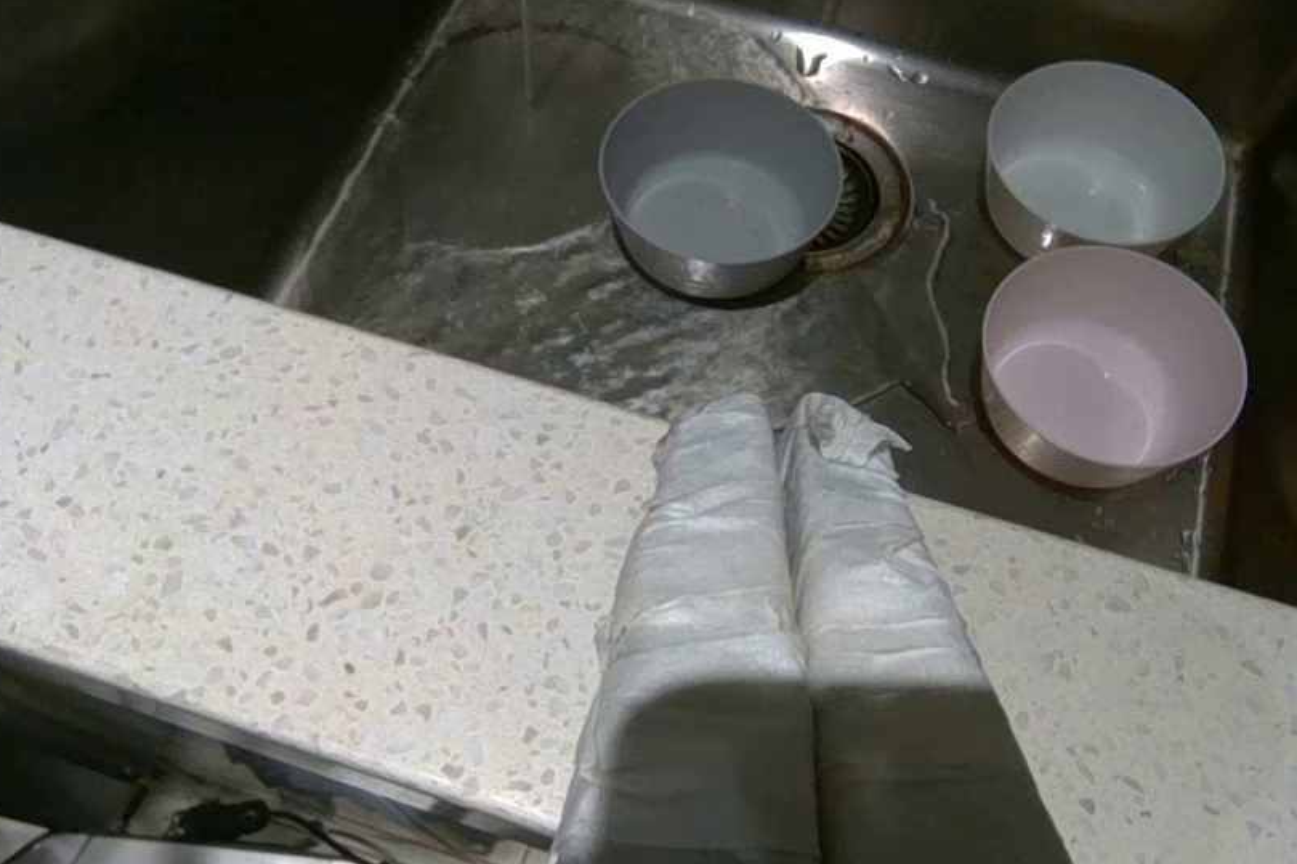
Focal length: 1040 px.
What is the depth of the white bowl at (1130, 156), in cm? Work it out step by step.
Real span ≈ 12.3 cm
Endpoints: (984, 160), (1226, 155)
Span in pixels = sqrt((1226 - 984)^2 + (160 - 155)^2) = 242 px
Distance from the camera = focal length * real span / span in pixels = 1040 * 12.3 / 242 = 52.9 cm
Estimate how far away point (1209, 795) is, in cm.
21.1
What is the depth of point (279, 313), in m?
0.25
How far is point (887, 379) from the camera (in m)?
0.52
